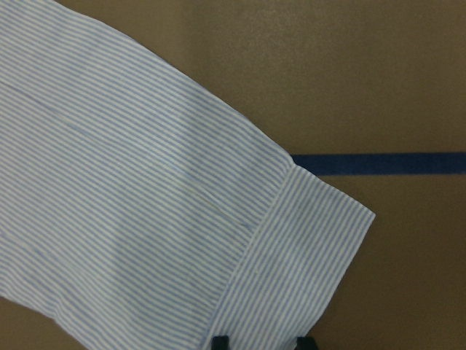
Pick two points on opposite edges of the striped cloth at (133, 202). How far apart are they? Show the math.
Physical size ≈ 13.6 cm
Edges: (59, 324), (203, 88)
Size in the image = √((203 − 59)² + (324 − 88)²) = 276 px
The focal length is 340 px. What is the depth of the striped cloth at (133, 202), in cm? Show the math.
Depth = focal length × physical size / size in the image = 340 × 13.6 / 276 = 16.8 cm
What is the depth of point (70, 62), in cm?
17.5
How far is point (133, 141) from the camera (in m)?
0.169
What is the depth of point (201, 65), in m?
0.168
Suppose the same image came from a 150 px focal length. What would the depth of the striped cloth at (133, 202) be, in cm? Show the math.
Depth = focal length × physical size / size in the image = 150 × 13.6 / 276 = 7.4 cm
